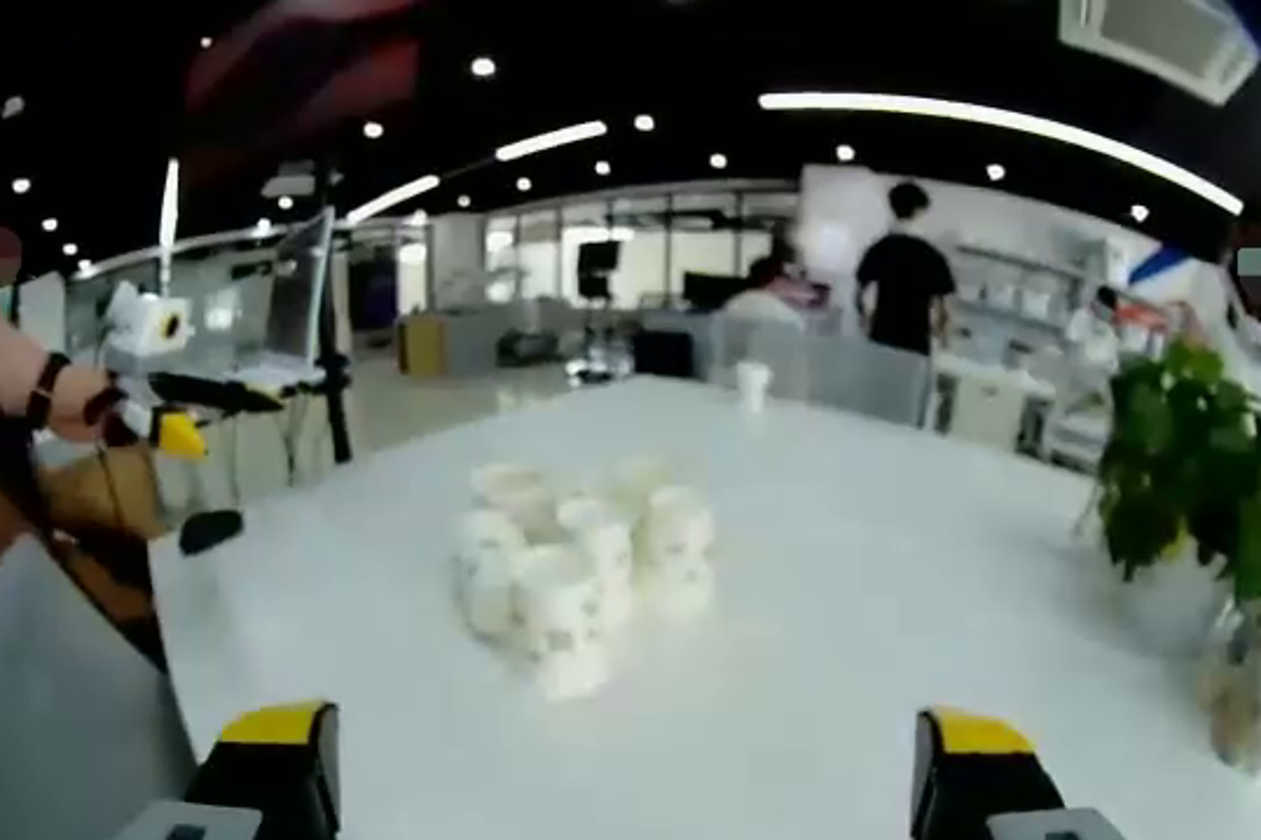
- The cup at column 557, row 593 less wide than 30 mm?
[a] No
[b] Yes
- a
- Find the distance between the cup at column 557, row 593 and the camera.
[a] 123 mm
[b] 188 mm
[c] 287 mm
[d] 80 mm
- c
